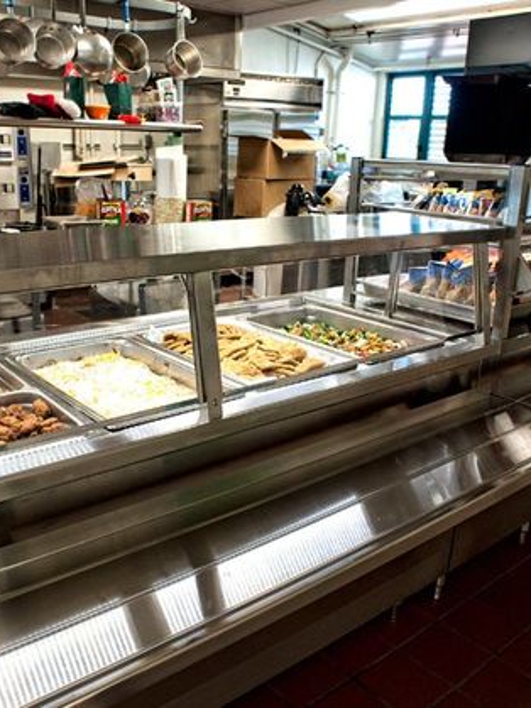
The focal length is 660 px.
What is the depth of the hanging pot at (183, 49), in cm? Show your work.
Edges: (175, 3), (191, 77)
Actual span ≈ 37.9 cm
Span in pixels = sqrt((191 - 175)^2 + (77 - 3)^2) = 76 px
Depth = focal length * actual span / span in pixels = 660 * 37.9 / 76 = 329.1 cm
